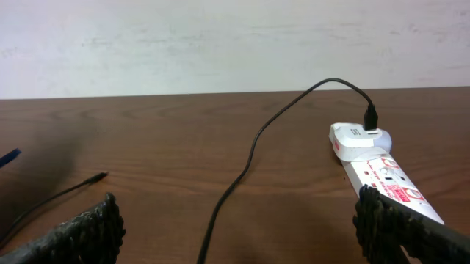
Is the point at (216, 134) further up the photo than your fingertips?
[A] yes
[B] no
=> [A] yes
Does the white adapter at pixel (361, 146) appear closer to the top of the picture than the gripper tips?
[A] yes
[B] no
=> [A] yes
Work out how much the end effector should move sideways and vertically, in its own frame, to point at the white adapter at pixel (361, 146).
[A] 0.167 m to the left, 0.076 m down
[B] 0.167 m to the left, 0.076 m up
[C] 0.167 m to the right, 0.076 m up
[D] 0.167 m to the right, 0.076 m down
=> [D] 0.167 m to the right, 0.076 m down
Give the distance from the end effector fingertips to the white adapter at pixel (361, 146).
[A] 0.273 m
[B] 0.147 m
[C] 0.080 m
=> [A] 0.273 m
